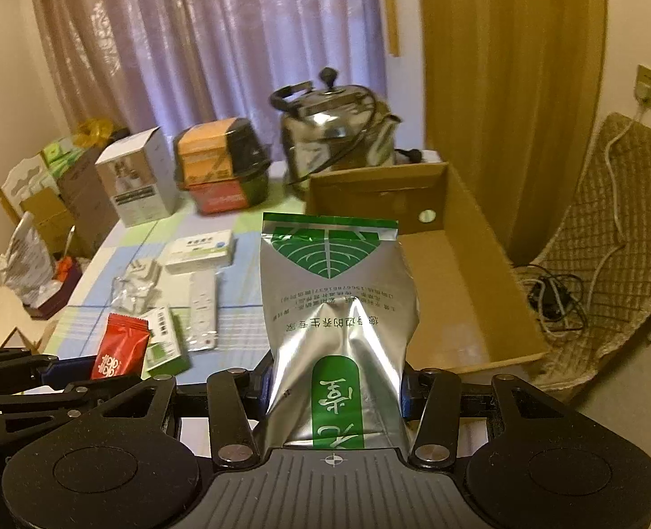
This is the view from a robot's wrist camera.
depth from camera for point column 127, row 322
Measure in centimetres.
approx. 19.1cm
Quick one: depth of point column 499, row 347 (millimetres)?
approx. 335mm
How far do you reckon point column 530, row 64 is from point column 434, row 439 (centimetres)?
approx. 85.6cm
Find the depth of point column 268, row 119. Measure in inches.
approx. 61.8in
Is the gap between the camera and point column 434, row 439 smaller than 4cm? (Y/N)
N
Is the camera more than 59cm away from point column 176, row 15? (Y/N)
Y
